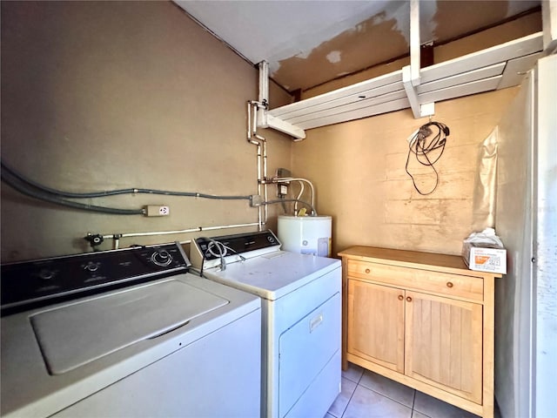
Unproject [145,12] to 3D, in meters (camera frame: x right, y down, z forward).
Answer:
(-0.77, -1.13, 1.26)

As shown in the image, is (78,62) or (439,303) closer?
(78,62)

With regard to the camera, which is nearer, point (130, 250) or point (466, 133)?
point (130, 250)

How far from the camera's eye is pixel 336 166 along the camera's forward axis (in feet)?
7.20

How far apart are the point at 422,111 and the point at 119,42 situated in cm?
208

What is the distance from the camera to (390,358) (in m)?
1.51

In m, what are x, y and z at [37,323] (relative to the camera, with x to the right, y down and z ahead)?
(-0.75, 0.36, 0.68)

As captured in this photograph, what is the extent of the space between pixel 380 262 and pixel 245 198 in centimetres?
115

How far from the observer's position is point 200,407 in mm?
667

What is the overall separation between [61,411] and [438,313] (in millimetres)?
1727

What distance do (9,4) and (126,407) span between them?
152cm

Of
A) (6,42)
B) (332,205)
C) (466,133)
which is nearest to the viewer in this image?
(6,42)

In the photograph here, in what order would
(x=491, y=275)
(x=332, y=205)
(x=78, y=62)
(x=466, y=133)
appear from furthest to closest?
(x=332, y=205), (x=466, y=133), (x=491, y=275), (x=78, y=62)

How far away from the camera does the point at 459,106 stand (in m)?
1.64

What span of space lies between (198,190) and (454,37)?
217 centimetres

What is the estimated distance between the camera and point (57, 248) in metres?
0.97

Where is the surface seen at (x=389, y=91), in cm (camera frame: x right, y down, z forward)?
(78, -82, 154)

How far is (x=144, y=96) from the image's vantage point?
1250mm

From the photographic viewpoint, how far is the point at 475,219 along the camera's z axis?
5.15ft

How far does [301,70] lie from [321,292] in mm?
1938

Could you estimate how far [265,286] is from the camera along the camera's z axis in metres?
0.98

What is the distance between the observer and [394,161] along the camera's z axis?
6.21 ft

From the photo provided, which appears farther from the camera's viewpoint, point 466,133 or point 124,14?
point 466,133
